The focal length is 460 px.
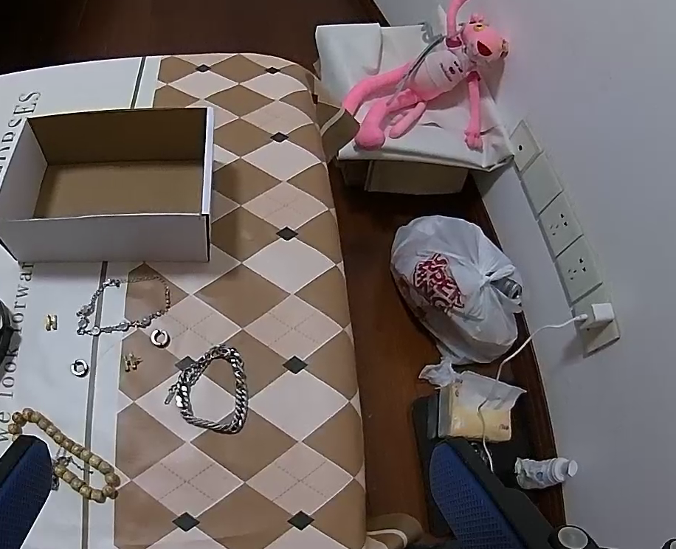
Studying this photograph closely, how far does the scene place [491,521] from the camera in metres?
0.080

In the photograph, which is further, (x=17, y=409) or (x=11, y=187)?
(x=11, y=187)

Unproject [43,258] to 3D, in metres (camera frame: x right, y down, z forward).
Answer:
(-0.249, -0.018, 0.331)

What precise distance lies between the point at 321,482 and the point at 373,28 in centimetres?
100.7

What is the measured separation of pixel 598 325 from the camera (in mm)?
657

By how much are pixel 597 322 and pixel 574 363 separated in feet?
0.458

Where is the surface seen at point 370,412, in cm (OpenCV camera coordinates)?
(6.3, 24.3, 78.8)

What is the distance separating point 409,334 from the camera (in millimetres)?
875

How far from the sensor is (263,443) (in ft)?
1.035

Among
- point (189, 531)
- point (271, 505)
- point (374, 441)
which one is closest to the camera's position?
point (189, 531)

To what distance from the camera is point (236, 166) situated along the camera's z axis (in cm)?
42.8

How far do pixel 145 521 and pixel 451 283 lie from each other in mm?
591

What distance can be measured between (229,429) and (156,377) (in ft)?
0.227

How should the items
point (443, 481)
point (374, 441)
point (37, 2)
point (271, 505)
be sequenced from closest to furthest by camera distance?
point (443, 481), point (271, 505), point (374, 441), point (37, 2)

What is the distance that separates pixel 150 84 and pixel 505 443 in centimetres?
81.8

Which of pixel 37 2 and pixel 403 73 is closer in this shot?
pixel 403 73

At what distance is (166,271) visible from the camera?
0.361m

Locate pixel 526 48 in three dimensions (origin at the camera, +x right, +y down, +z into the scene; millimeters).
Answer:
(381, -429, 745)

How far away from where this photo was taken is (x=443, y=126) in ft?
2.978

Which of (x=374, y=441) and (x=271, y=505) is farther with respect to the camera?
(x=374, y=441)

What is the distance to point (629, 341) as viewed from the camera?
1.981 ft

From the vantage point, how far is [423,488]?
2.450 ft

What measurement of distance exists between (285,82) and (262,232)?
8.60 inches
